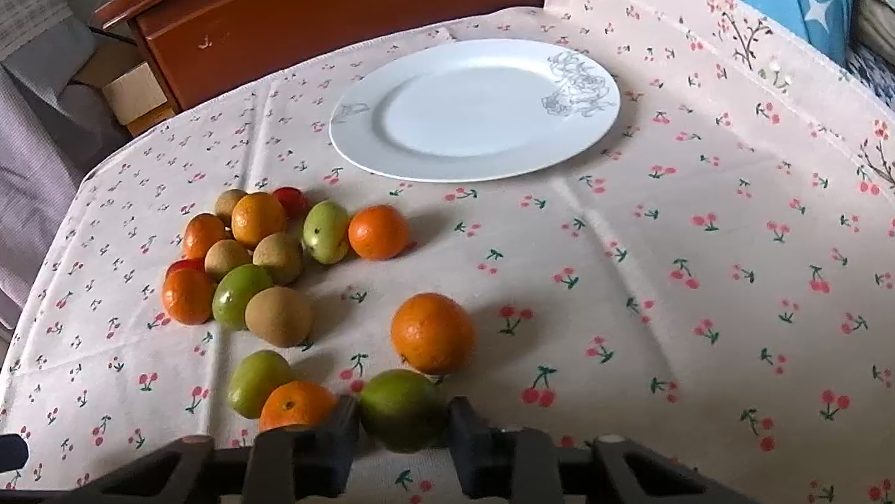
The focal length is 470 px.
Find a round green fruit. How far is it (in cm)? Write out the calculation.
Location: (401, 410)
Edge pixels: (397, 370), (410, 451)
Apparent size = sqrt((410 - 397)^2 + (451 - 370)^2) = 82 px
Real size: about 2.5 cm
Distance from the camera = focal length * real size / apparent size = 470 * 2.5 / 82 = 14.3 cm
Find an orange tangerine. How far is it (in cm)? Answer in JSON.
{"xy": [298, 407], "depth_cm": 16.1}
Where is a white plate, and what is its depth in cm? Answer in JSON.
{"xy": [470, 109], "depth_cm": 30.6}
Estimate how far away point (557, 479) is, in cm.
7.4
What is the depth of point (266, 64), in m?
0.437
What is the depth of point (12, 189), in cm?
48.3
